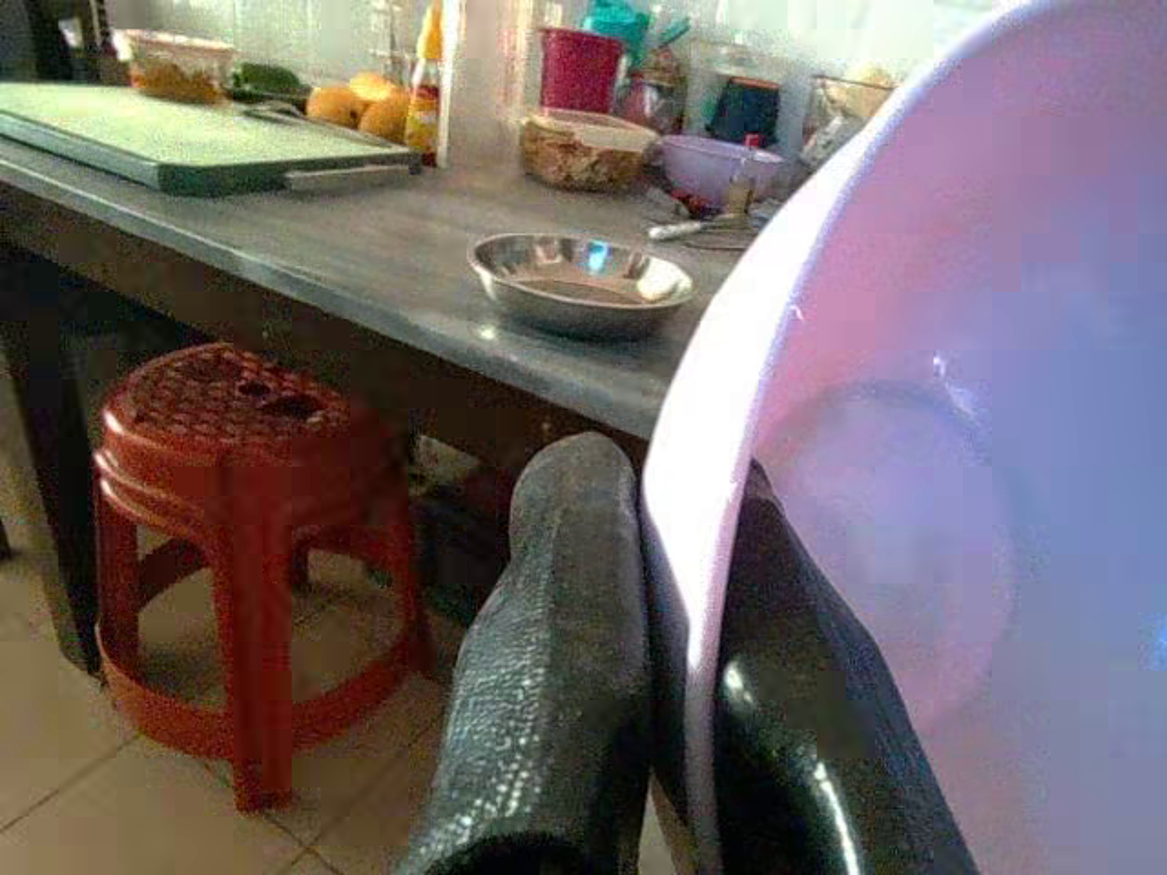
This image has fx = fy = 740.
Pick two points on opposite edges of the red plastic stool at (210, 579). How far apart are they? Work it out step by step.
Physical size ≈ 34.1 cm
Endpoints: (100, 597), (412, 549)
Size in the image = √((412 − 100)² + (597 − 549)²) = 316 px
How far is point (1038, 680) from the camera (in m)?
0.139
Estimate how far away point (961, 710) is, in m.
0.138
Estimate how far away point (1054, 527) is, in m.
0.137
